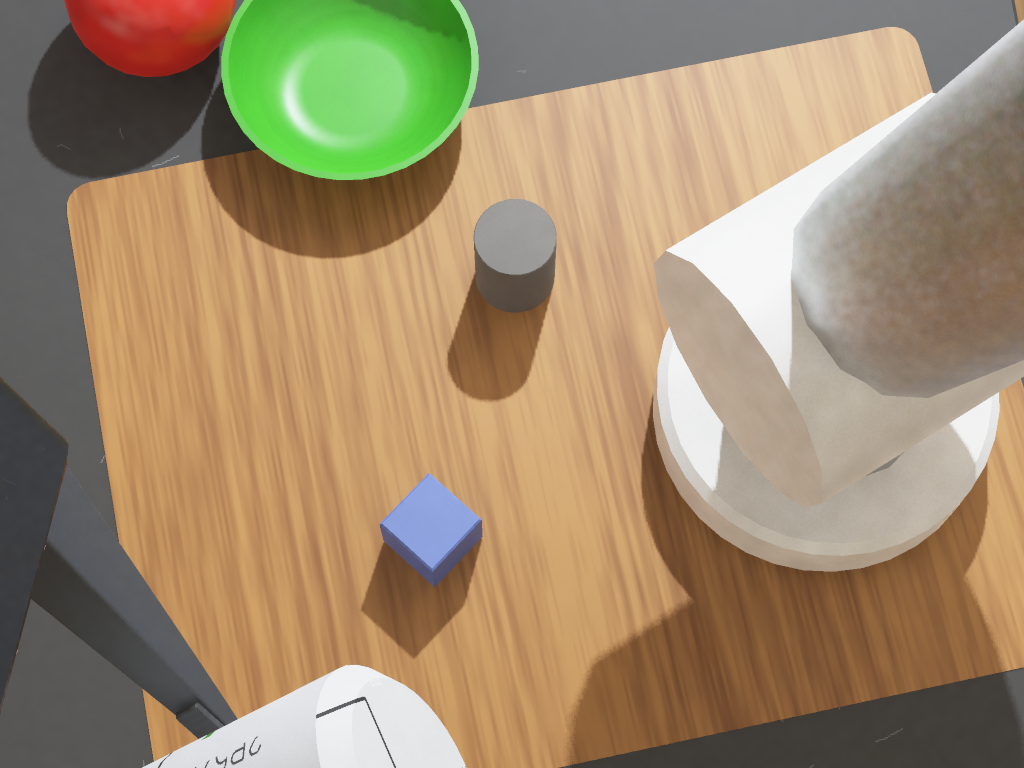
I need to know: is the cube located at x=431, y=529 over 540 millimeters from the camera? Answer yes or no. Yes.
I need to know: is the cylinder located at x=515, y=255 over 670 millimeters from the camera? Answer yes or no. Yes.
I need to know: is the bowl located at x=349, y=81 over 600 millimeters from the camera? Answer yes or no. Yes.
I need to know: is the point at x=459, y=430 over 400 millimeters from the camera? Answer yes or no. Yes.
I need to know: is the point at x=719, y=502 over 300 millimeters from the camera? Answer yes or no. Yes.
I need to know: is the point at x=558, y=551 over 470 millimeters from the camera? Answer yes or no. Yes.
